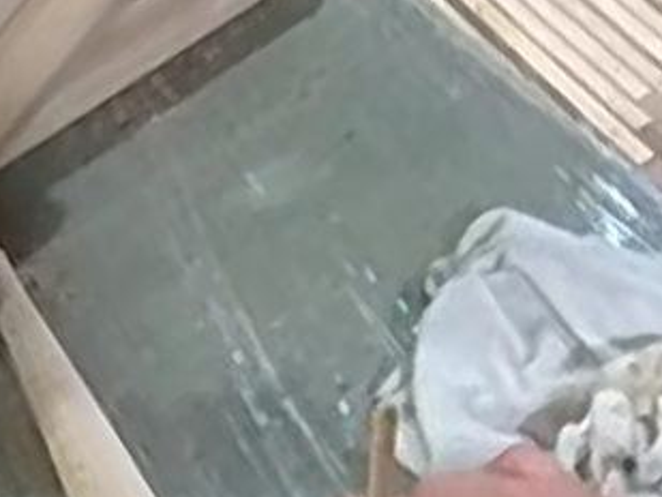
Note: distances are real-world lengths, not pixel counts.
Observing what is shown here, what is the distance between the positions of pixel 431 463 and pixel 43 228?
0.238m

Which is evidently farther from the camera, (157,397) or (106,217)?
(106,217)

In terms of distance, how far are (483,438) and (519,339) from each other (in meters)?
0.054

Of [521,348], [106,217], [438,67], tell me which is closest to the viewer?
[521,348]

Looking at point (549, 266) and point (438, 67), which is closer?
point (549, 266)

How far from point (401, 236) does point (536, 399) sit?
0.136 metres

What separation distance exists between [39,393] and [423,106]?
0.290m

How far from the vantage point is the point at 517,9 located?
5.180 ft

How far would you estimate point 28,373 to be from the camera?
69.5 cm

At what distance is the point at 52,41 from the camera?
27.49 inches

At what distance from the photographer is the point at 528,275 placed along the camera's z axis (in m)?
0.724

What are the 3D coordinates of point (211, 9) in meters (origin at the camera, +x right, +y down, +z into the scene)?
(-0.063, -0.125, 0.818)

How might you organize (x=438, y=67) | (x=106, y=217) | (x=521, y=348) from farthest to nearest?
1. (x=438, y=67)
2. (x=106, y=217)
3. (x=521, y=348)

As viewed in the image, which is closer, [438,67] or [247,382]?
[247,382]

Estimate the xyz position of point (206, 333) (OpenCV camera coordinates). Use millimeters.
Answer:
(-57, 39, 740)

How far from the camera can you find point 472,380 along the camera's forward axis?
0.693 m

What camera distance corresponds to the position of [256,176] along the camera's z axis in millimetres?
822

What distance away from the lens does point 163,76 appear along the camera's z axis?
865 mm

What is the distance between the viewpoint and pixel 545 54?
1.520 meters

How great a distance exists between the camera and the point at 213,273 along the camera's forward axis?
2.525 feet

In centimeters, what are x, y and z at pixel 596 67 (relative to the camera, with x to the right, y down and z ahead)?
(26.1, -17.7, 152.0)

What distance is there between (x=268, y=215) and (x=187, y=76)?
0.392 ft

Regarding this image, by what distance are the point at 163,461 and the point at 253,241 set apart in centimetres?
13.9
